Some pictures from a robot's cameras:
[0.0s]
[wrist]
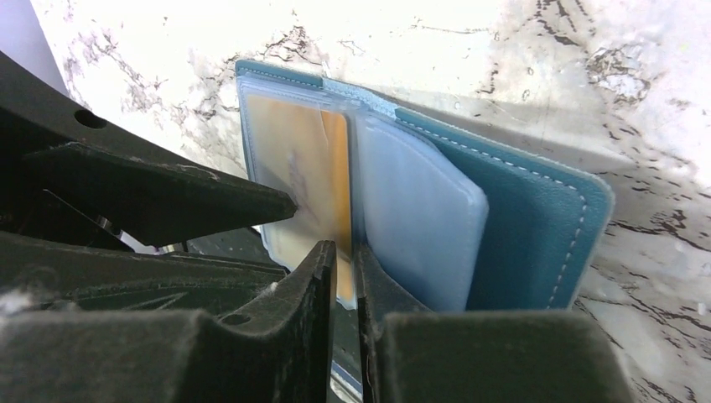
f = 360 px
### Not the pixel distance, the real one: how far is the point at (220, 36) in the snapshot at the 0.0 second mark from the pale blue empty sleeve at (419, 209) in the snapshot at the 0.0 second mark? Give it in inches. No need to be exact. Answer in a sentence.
The distance is about 5 inches.

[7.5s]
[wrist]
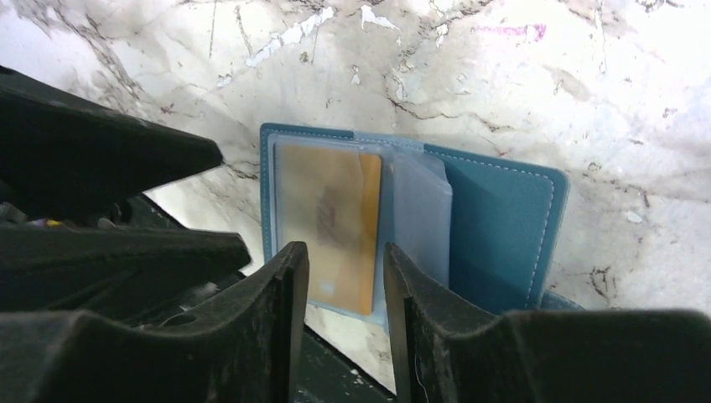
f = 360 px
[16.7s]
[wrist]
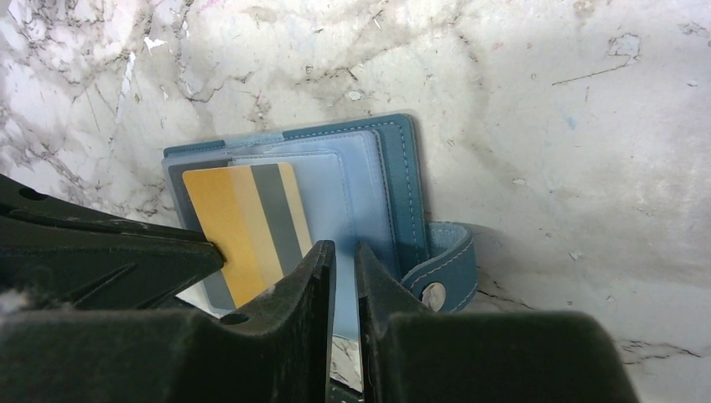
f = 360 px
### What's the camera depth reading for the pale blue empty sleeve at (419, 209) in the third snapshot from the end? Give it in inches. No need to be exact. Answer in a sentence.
It's roughly 4 inches from the lens.

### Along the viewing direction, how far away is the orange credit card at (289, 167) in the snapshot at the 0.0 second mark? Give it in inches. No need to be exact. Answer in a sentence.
The camera is 6 inches from the orange credit card at (289, 167) in the snapshot at the 0.0 second mark.

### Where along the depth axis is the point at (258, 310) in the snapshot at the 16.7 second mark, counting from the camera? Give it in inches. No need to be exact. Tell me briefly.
3 inches or so.

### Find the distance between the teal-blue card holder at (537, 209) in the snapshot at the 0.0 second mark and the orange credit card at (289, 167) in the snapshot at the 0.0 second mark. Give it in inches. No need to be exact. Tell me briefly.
Just about 4 inches.

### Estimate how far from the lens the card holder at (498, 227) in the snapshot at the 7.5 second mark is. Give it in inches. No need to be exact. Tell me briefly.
About 5 inches from the camera.

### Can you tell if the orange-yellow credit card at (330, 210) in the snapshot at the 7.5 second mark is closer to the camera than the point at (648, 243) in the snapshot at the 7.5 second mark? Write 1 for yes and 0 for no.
0

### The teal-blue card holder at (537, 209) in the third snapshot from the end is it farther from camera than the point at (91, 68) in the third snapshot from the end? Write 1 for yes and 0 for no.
0

